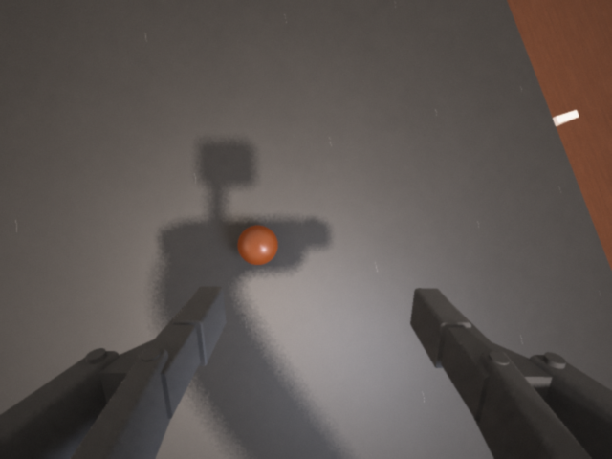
Estimate how far from the lens the ball near column 257, row 245 is. Report lengths in millimeters. Tell me briefly.

The camera is 284 mm from the ball near column 257, row 245.

Between the ball near column 257, row 245 and the spot at column 156, row 274, what's the distance in millimeters? Tell me briefly.

roughly 115 mm

Distance of the spot at column 262, row 142 from the lens in millimeters? Tell me briefly.

I'd say 341 mm.

For the spot at column 310, row 322 and the spot at column 433, row 129, whose distance to the camera is larger? Tell me briefly.

I think the spot at column 433, row 129.

For the log: distance between the spot at column 433, row 129 and the spot at column 310, row 322 in millimeters? Tell me briefly.

Best guess: 315 mm.

Which one is closer to the lens, the spot at column 156, row 274 or the spot at column 323, row 50, in this image? Tell me briefly.

The spot at column 156, row 274 is nearer.

At what distance from the camera does the spot at column 320, row 159 appear in millimeters? Tell me briefly.

356 mm from the camera.

Check: the spot at column 542, row 272 nearer than 850 mm to camera?

yep

